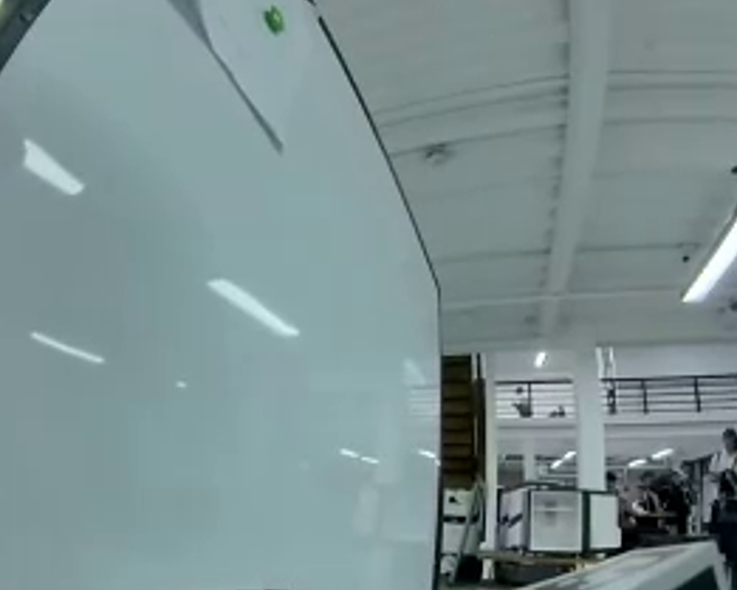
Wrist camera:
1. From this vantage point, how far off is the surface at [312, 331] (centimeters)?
40.6 cm
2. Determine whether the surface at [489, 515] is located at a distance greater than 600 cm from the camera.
No
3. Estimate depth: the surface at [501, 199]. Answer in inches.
106.1 in
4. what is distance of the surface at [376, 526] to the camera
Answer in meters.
0.546 m
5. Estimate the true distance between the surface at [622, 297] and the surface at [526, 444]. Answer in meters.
1.752 m
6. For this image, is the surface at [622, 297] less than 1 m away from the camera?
No
